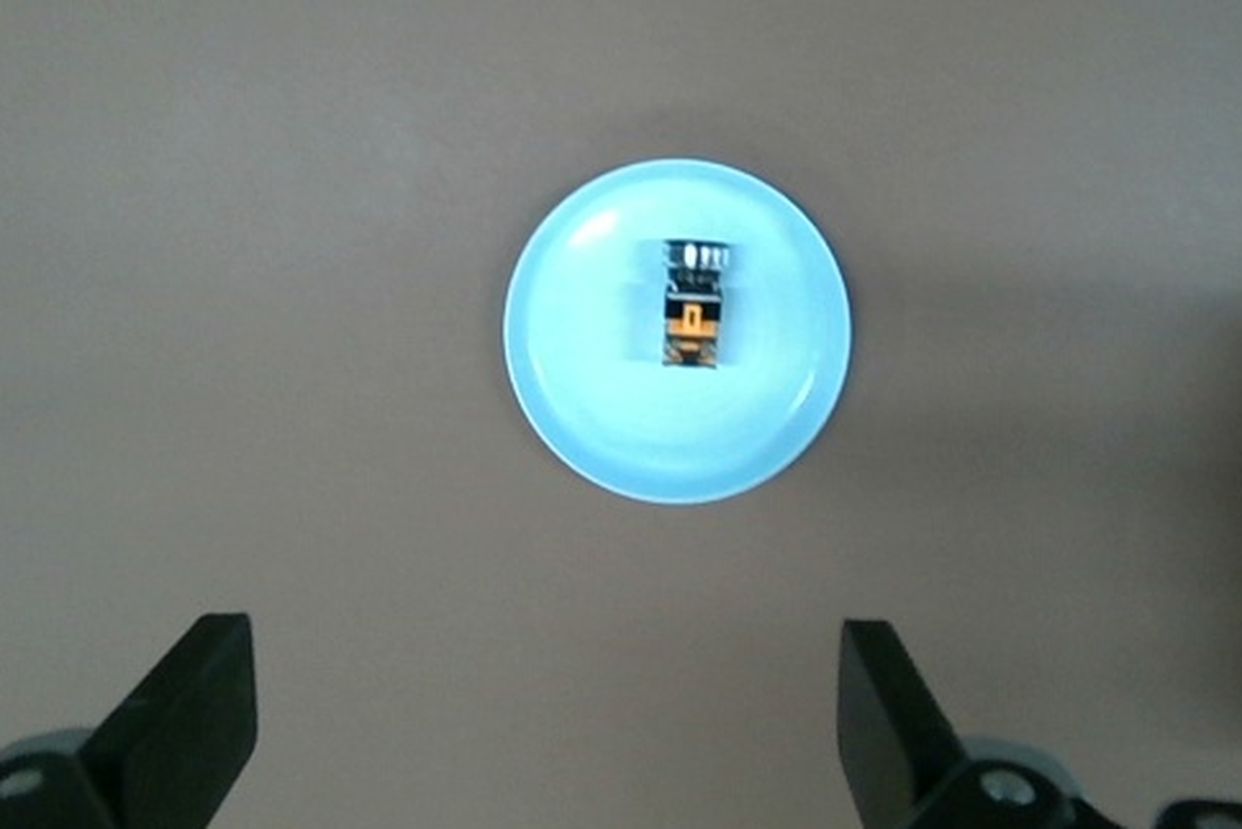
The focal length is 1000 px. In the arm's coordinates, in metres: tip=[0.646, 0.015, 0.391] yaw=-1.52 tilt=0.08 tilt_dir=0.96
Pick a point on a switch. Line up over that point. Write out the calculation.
Switch: pixel (694, 301)
Going straight down, the gripper lands at: (636, 383)
Error right in the picture ≈ 0.031 m
Error up in the picture ≈ 0.045 m
Picture right, in the arm's axes = (cos(yaw), sin(yaw)) = (cos(-1.52), sin(-1.52)) = (0.051, -0.999)
Picture up, in the arm's axes = (-sin(yaw), cos(yaw)) = (0.999, 0.051)
Move = error right × picture right + error up × picture up = 0.031 × (0.051, -0.999) + 0.045 × (0.999, 0.051) = (0.047, -0.029) m
Target = tip + move = (0.646, 0.015) + (0.047, -0.029) = (0.693, -0.014) m
Distance to move = √(0.047² + (-0.029)²) = 0.055 m
Lined up already (within 0.02 m)? 0.055 ≥ 0.02, so no
